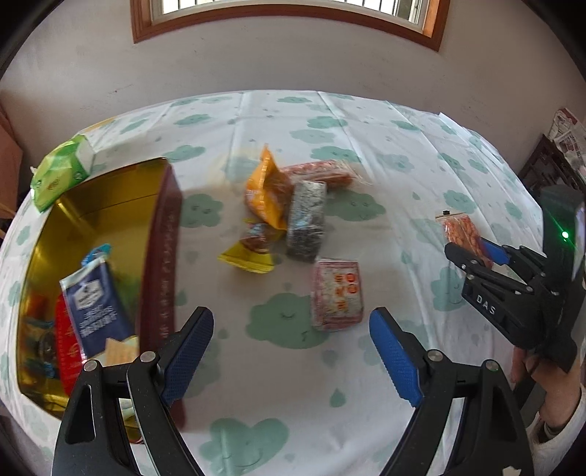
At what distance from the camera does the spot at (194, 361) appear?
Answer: It's 3.2in away.
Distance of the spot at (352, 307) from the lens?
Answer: Close to 5.6in.
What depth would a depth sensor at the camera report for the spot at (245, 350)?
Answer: Approximately 5.7in.
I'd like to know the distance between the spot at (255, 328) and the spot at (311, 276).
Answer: Looks like 2.4in.
